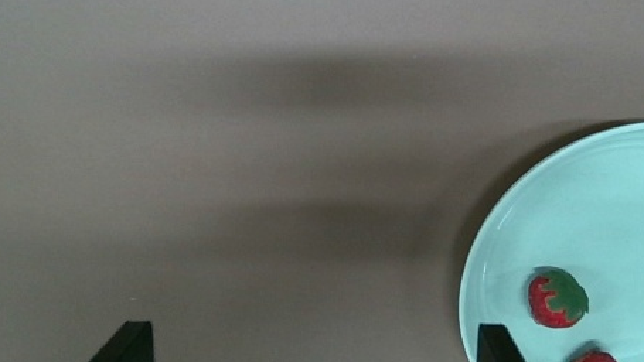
- If the strawberry at <559, 301> were shoved to the right across the picture, would it head toward the edge or the middle?
- the edge
- Sliding the strawberry at <559, 301> straight sideways out of the frame, which way is the longer trip, left or right?
- left
